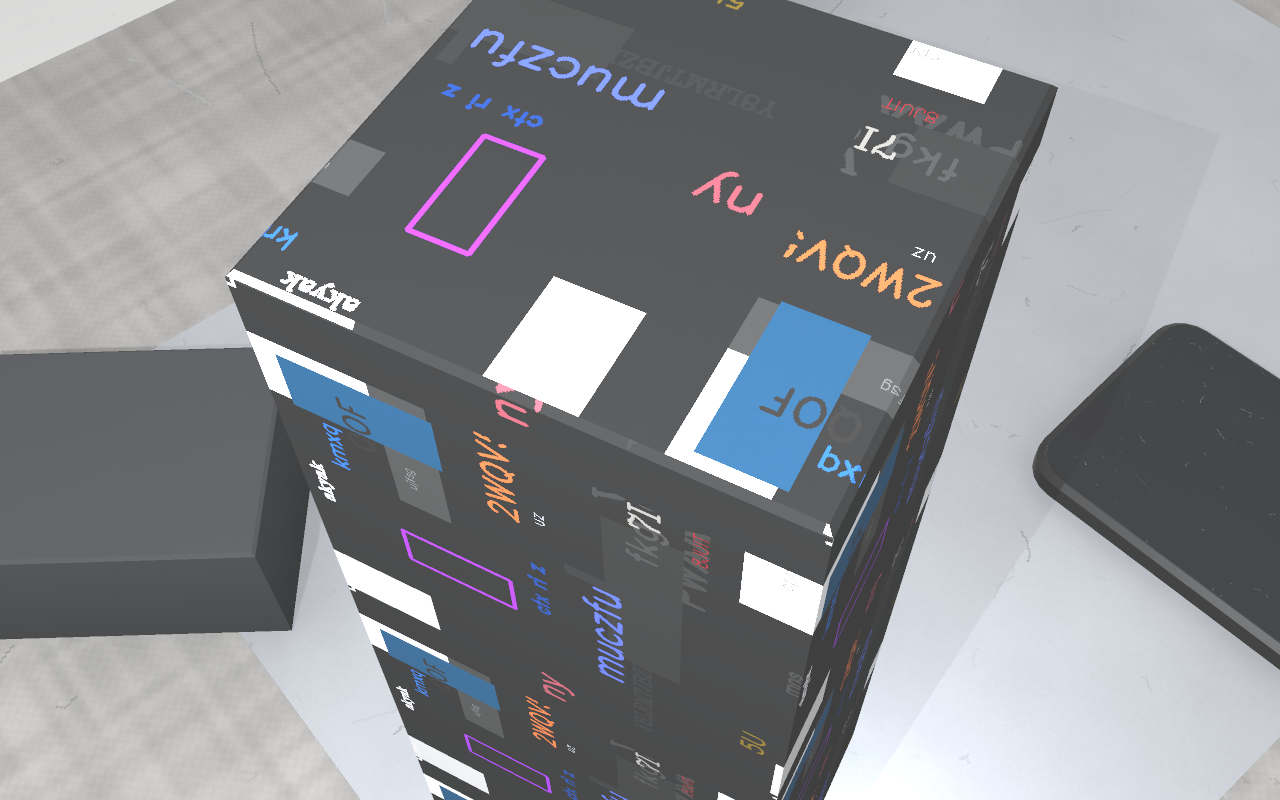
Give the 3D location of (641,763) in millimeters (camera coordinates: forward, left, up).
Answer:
(191, 0, -51)

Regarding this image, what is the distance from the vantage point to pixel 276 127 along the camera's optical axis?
429 mm

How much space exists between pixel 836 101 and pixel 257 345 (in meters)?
0.07

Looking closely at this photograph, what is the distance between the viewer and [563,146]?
14.7cm

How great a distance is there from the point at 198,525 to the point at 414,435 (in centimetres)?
17.5

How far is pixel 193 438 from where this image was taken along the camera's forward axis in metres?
0.32

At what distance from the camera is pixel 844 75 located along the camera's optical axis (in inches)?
6.03

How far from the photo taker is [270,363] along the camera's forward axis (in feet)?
0.49

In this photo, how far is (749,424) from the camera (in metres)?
0.13

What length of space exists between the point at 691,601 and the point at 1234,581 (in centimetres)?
22.8

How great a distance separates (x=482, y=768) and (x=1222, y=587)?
189 mm

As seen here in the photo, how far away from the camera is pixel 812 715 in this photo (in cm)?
17.7

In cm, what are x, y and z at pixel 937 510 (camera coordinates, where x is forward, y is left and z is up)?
(34.6, -7.5, -2.8)

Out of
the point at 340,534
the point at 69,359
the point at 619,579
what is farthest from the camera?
the point at 69,359

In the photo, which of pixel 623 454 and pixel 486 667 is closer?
pixel 623 454

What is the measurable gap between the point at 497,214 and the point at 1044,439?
9.52 inches

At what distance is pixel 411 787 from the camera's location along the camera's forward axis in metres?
0.31

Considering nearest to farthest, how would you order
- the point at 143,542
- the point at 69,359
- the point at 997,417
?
1. the point at 143,542
2. the point at 69,359
3. the point at 997,417

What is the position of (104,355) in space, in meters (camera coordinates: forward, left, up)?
(0.329, 0.129, 0.011)

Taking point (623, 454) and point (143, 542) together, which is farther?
point (143, 542)

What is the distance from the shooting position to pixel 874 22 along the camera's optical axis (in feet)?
1.49

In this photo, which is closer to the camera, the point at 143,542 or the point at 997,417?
the point at 143,542

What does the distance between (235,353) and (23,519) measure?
0.06m
